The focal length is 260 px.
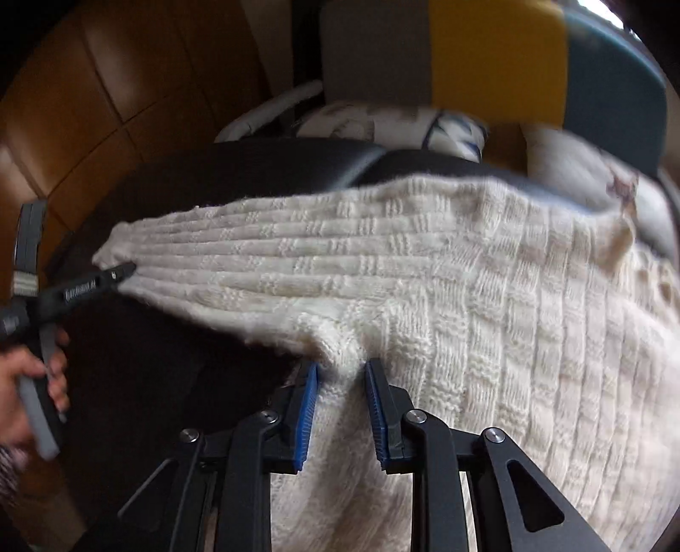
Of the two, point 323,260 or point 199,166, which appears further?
point 199,166

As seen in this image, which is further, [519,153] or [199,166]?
[519,153]

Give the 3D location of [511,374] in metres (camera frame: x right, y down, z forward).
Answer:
(0.080, 0.036, 0.097)

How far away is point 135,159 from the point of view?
0.66 m

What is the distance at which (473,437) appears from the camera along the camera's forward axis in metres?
0.07

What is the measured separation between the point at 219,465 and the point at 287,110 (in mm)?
845

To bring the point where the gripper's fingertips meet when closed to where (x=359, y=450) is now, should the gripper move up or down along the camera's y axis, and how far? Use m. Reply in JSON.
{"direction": "down", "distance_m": 0.030}

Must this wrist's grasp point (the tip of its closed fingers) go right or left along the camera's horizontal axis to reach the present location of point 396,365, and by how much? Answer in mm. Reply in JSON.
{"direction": "right", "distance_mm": 25}

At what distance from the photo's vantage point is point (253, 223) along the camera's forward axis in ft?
0.61

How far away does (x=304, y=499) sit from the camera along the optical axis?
92 mm

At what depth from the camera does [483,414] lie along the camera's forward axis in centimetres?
9.2

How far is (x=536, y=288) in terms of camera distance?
0.11 m

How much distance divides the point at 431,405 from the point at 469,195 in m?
0.13

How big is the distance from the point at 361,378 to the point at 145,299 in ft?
0.62

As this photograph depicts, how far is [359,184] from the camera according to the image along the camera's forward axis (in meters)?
0.22

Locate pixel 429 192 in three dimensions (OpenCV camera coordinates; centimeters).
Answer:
(6.0, -6.9, 15.6)

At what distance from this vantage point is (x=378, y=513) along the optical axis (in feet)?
0.27

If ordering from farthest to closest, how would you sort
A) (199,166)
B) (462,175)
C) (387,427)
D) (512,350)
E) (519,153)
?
(519,153)
(199,166)
(462,175)
(512,350)
(387,427)

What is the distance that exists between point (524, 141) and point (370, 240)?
0.65 metres

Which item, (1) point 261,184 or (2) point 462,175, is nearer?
(2) point 462,175

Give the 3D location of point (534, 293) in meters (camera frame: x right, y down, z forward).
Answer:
(0.106, -0.002, 0.113)

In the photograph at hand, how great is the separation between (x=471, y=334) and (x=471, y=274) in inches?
1.33

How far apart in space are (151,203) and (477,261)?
0.44 meters

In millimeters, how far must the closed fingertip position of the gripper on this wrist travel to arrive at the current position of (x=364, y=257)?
62

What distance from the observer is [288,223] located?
0.574ft

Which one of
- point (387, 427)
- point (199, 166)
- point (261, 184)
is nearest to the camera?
point (387, 427)

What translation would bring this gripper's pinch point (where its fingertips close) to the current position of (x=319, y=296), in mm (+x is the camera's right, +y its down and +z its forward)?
(-11, -37, 9)
